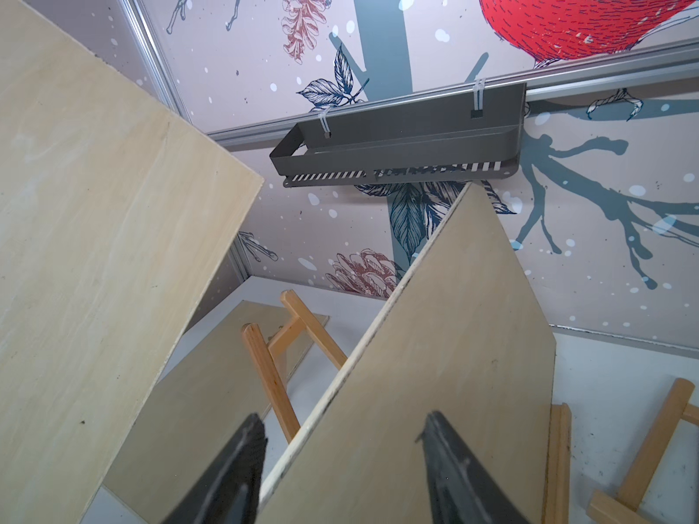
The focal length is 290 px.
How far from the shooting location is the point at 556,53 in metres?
0.414

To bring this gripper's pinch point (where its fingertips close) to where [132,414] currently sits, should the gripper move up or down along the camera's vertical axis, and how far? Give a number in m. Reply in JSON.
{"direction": "down", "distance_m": 0.063}

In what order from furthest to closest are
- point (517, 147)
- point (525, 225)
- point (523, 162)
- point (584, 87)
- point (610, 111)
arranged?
point (525, 225) > point (523, 162) > point (610, 111) > point (584, 87) > point (517, 147)

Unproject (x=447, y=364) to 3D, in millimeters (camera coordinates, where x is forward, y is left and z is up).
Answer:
(266, -87, -85)

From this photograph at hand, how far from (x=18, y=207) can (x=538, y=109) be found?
618mm

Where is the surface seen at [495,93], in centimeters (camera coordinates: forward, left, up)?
(42.4, -20.9, 22.6)

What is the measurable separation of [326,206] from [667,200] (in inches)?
24.04

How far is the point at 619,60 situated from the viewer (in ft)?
1.187

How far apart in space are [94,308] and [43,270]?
4.2 centimetres

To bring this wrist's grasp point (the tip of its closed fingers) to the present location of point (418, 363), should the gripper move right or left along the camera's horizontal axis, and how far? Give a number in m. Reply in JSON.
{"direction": "right", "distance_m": 0.056}

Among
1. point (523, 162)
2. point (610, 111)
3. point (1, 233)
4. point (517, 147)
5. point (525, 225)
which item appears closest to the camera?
point (1, 233)

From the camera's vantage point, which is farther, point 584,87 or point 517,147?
point 584,87

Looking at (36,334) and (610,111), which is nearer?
(36,334)

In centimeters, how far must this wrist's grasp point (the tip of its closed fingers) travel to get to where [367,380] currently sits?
10.8

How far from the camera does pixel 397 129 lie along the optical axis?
0.518 meters

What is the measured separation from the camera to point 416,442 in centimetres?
21.8

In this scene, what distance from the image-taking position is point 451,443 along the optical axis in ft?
0.260

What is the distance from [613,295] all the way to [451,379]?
47.1 centimetres

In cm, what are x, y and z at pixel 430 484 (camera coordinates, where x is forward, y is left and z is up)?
(9.1, -2.5, -6.3)

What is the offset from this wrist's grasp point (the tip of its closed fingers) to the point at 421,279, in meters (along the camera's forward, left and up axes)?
(0.174, -0.066, 0.035)

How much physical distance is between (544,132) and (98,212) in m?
0.583

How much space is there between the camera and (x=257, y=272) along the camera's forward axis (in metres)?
1.017

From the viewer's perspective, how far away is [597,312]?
0.563m

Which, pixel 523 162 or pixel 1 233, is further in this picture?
pixel 523 162

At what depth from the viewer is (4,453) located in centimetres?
19.5

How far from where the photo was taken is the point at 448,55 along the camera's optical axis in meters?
0.476

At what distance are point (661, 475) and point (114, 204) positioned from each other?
0.663 meters
